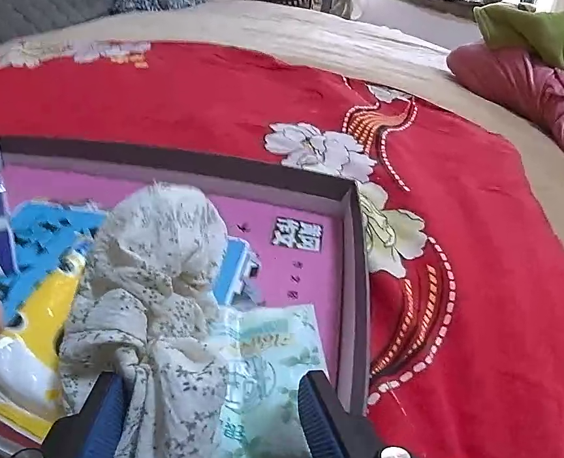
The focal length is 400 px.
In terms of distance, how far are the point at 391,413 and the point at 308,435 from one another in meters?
0.068

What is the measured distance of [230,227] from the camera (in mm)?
260

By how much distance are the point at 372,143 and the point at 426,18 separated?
2555mm

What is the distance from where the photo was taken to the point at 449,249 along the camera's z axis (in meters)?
0.273

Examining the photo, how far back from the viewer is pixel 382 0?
234.8 cm

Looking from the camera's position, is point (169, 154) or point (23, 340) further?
point (169, 154)

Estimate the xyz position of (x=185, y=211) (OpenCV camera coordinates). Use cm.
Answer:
(-3.5, -0.7, 14.3)

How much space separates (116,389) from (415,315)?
17.2cm

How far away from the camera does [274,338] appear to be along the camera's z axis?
0.505ft

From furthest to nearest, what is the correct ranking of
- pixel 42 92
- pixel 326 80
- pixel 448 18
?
pixel 448 18, pixel 326 80, pixel 42 92

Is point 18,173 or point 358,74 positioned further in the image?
point 358,74

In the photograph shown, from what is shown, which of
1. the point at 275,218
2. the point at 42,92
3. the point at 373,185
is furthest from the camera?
the point at 42,92

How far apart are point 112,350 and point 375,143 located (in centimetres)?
34.7

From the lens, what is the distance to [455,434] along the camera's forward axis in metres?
0.164

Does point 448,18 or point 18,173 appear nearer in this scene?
point 18,173

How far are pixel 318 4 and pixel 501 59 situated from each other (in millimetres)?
1718

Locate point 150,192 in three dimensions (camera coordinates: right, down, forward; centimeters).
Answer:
(-4.7, -1.4, 14.0)

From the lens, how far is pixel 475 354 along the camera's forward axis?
8.00 inches

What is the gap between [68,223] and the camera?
0.238 m

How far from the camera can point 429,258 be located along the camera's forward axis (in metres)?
0.262

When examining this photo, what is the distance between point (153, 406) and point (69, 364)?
0.032 metres

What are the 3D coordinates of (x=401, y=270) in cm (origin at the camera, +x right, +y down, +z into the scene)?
(7.7, 2.5, 24.8)

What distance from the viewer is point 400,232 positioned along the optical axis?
285 mm
